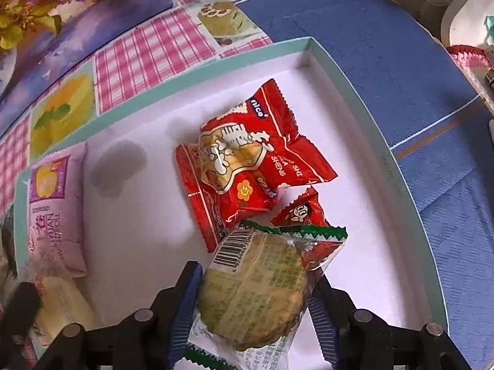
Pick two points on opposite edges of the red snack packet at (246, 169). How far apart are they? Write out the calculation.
True size ~ 5.3 cm
Endpoints: (215, 117), (270, 208)
Apparent size = sqrt((270 - 215)**2 + (208 - 117)**2) = 106 px
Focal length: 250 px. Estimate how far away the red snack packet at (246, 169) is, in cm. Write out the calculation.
Depth = focal length * true size / apparent size = 250 * 5.3 / 106 = 12.5 cm
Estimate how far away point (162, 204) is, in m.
0.166
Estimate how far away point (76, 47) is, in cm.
21.2
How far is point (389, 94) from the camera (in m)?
0.165
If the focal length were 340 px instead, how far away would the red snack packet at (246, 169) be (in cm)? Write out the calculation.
Depth = focal length * true size / apparent size = 340 * 5.3 / 106 = 17.0 cm
